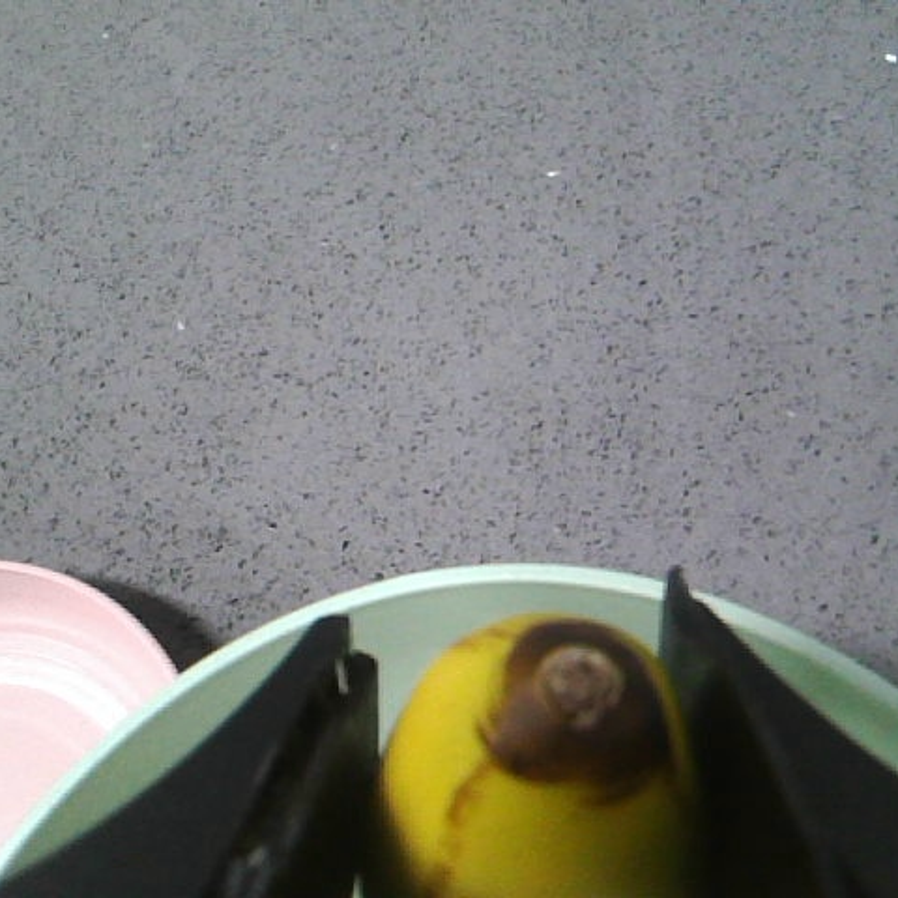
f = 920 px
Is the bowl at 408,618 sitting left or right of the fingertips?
left
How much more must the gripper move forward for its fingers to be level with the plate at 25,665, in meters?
0.135 m
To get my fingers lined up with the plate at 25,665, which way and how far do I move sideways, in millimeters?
left 144 mm
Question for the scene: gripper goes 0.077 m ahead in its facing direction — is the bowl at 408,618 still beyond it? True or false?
false
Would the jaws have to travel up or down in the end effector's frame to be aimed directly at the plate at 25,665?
down
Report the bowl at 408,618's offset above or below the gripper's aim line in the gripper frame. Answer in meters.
down 0.023 m
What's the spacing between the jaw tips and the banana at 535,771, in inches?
1.5 in
